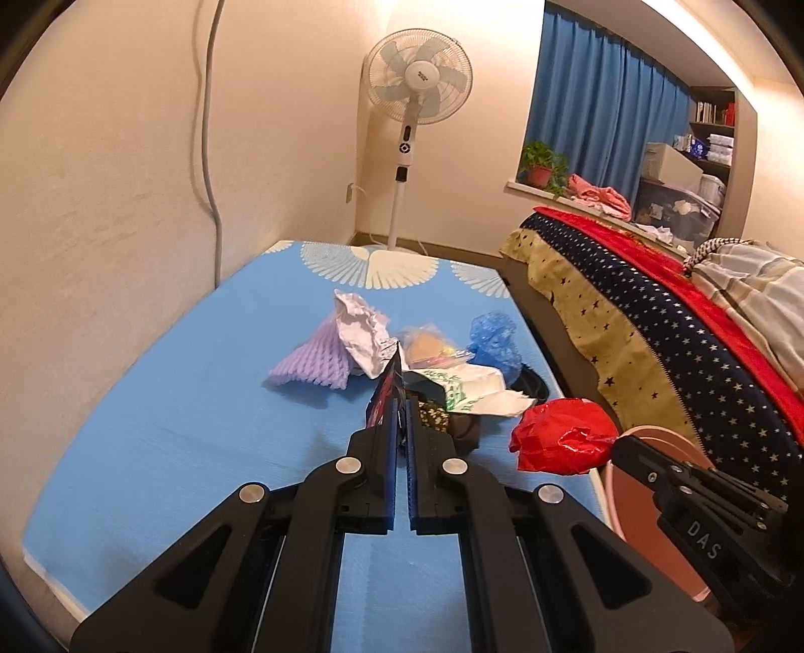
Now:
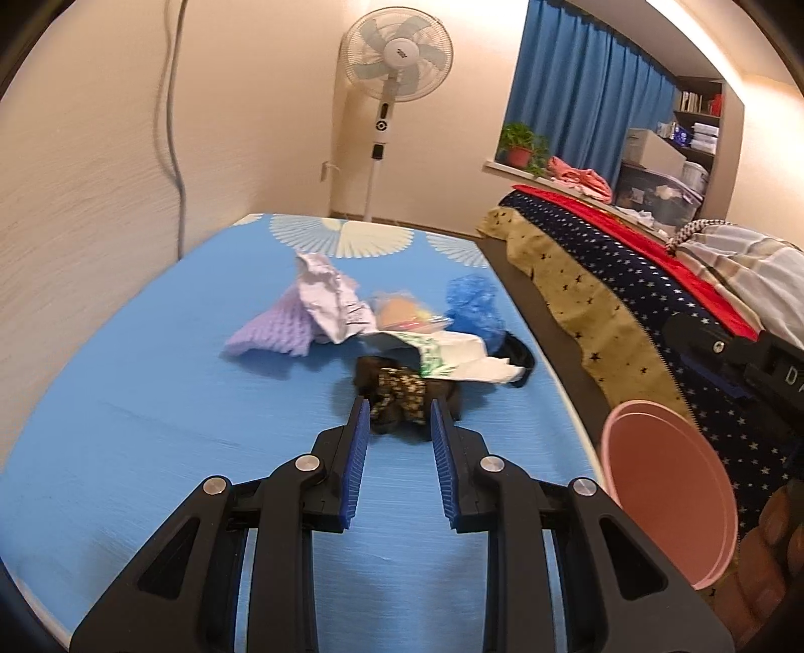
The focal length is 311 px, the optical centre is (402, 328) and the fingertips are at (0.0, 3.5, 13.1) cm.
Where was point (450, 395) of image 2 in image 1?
[470, 427]
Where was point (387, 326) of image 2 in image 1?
[416, 361]
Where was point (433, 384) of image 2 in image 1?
[456, 417]
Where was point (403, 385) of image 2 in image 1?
[430, 417]
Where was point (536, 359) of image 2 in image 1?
[550, 390]
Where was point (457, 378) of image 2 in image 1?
[477, 412]
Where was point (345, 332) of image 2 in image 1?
[379, 368]
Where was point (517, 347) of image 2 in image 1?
[532, 379]
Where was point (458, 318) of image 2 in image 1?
[479, 352]
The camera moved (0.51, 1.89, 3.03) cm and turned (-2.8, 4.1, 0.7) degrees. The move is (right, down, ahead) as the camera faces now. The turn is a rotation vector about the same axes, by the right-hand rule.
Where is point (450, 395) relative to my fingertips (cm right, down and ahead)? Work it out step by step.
Match in image 1: (470, 427)
Lens distortion: too large to triangulate
Depth by eye ≈ 20.0 cm
Right of the camera = (x - centre x) × depth / focal length = (450 - 402) × 20.0 / 311 = 3.1 cm
Down from the camera = (y - centre y) × depth / focal length = (395 - 328) × 20.0 / 311 = 4.3 cm
Offset = (right, down, depth) - fingertips = (3.1, 4.3, 20.0) - (0.0, 3.5, 13.1) = (3.1, 0.8, 6.9) cm
Between the fingers? no
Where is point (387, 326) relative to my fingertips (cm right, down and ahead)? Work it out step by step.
Match in image 1: (416, 361)
Lens distortion: small
Without the rotation = (416, 361) rotated by (2.8, -4.1, -0.7) degrees = (394, 346)
Disparity in y = 346 - 326 = 20 px
Pixels from centre = 346 - 328 = 18 px
Depth = (focal length × move down - pixels from centre × move ahead) / disparity = (311 × 1.89 - 18 × 3.03) / 20 = (587.79 - 54.54) / 20 = 533.25 / 20 = 26.7 cm
Right of the camera = (x - centre x) × depth / focal length = (387 - 402) × 26.7 / 311 = -1.3 cm
Down from the camera = (y - centre y) × depth / focal length = (326 - 328) × 26.7 / 311 = -0.2 cm
Offset = (right, down, depth) - fingertips = (-1.3, -0.2, 26.7) - (0.0, 3.5, 13.1) = (-1.3, -3.7, 13.6) cm
Between the fingers? no
